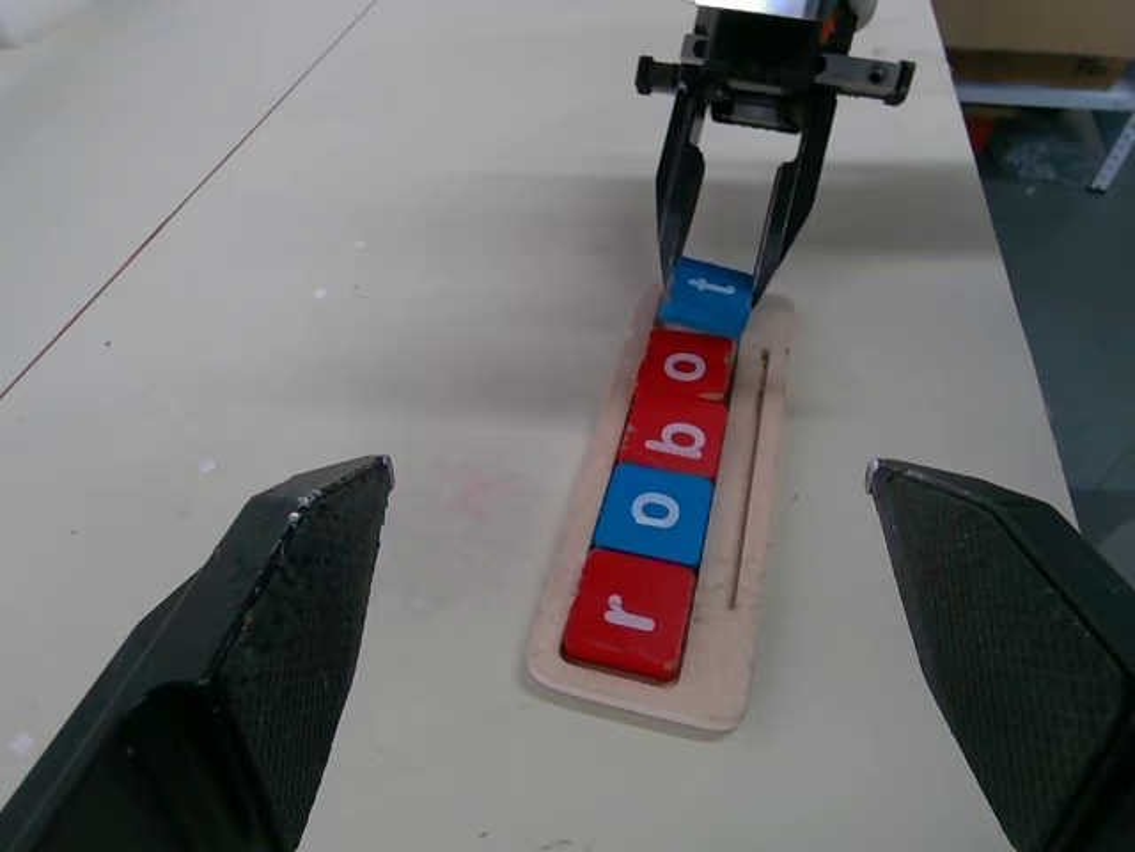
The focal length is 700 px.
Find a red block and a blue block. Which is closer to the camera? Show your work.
Red block: at (628, 620), depth ≈ 18.6 cm
Blue block: at (657, 510), depth ≈ 20.7 cm
Depths: 18.6 < 20.7
Closer: red block
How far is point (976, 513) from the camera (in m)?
0.08
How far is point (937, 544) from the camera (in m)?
0.09
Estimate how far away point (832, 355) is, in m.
0.26
